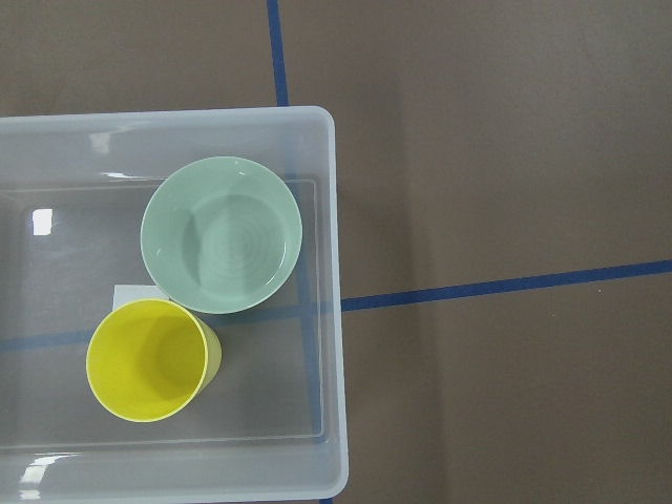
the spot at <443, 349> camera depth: 39.2 centimetres.
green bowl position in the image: <221, 234>
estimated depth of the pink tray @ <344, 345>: Can't see any pink tray.
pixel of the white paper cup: White paper cup not found.
